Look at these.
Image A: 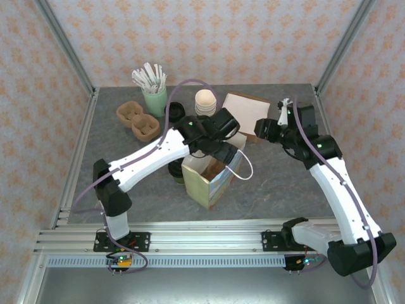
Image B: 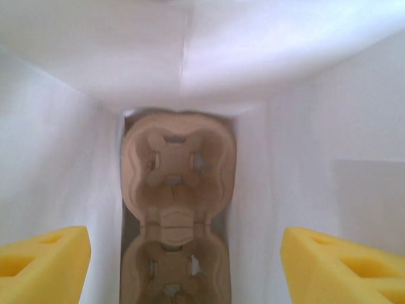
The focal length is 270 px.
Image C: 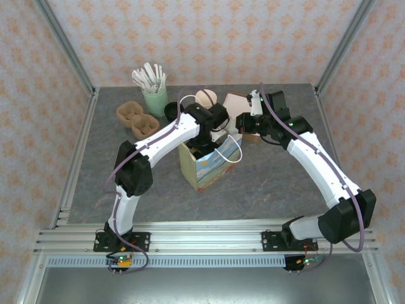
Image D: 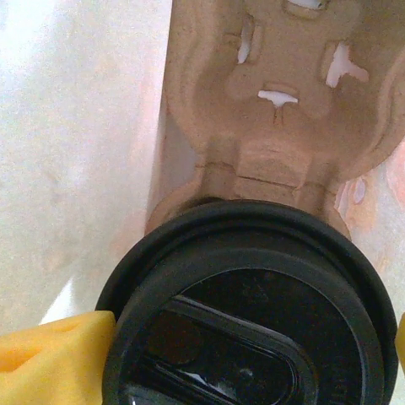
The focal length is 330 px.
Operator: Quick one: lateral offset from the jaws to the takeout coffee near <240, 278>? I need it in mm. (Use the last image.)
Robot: 4mm left
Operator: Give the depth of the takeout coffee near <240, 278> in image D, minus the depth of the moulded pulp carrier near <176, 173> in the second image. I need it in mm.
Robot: -192mm
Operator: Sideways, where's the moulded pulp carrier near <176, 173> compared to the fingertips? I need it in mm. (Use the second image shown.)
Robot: 8mm left
